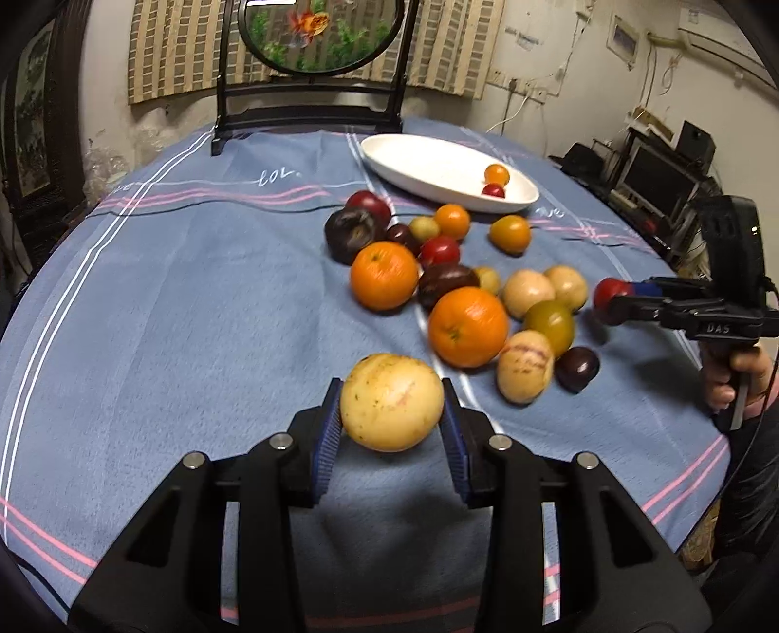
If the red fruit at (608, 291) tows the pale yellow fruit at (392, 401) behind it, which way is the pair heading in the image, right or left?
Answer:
right
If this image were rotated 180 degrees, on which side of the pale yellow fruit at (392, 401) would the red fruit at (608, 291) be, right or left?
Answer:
left
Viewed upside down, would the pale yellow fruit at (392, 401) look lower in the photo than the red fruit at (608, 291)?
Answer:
no
